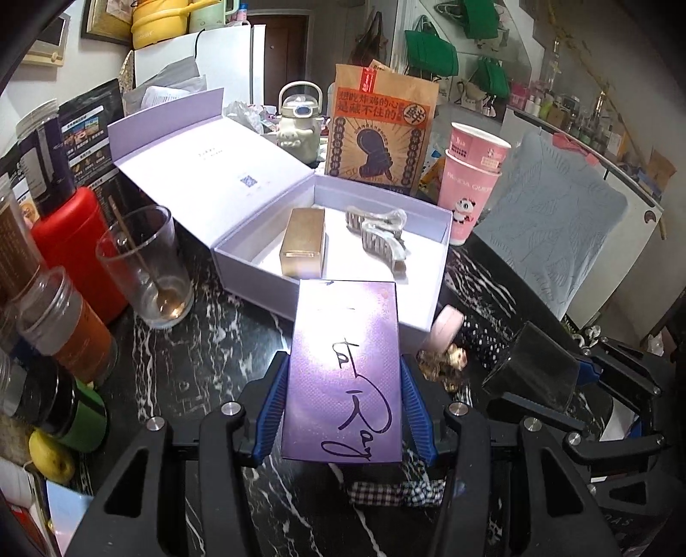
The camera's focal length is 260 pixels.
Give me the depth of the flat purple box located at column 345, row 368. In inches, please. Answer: 4.3
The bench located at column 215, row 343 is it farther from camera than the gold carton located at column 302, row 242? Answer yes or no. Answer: no
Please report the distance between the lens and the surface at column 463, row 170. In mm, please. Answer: 290
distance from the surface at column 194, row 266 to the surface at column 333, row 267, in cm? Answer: 18.3
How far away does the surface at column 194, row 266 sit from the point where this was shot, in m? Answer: 0.306
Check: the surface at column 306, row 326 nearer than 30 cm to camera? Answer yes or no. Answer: yes
